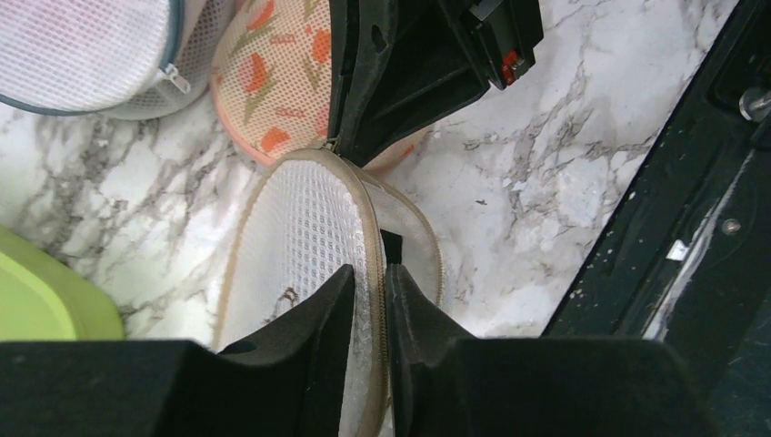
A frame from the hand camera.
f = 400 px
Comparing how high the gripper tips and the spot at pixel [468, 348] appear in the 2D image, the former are higher.
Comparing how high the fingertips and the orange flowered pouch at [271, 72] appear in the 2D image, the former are lower.
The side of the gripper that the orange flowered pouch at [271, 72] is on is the left.
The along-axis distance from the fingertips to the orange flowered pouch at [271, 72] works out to 0.19 m.
